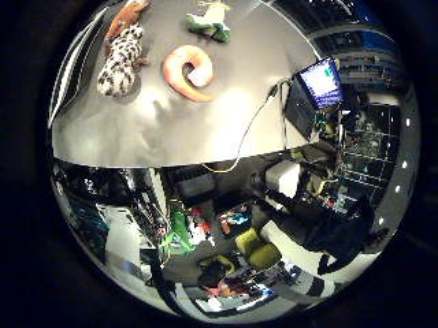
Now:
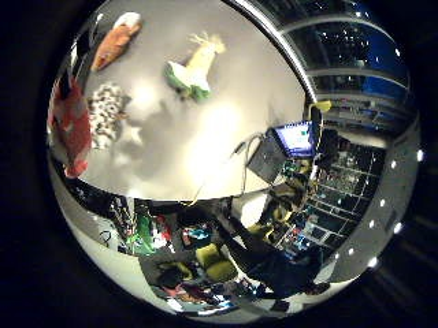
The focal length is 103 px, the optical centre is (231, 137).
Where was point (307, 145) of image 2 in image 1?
[333, 88]
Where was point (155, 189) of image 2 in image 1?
[189, 147]
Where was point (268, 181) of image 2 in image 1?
[305, 136]
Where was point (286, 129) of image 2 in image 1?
[310, 71]
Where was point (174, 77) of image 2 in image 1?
[195, 21]
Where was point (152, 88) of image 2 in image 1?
[173, 37]
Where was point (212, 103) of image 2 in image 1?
[235, 46]
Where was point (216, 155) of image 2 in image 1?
[252, 97]
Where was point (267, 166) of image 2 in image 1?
[301, 115]
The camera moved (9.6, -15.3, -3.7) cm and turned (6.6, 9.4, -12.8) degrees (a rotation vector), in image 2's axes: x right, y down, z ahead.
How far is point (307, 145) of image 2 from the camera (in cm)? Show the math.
In image 1: (333, 88)
Lens distortion: too large to triangulate
Depth by eye ≈ 53.9 cm
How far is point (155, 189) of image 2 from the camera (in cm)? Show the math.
In image 1: (189, 147)
Lens distortion: too large to triangulate
Depth by eye ≈ 27.2 cm
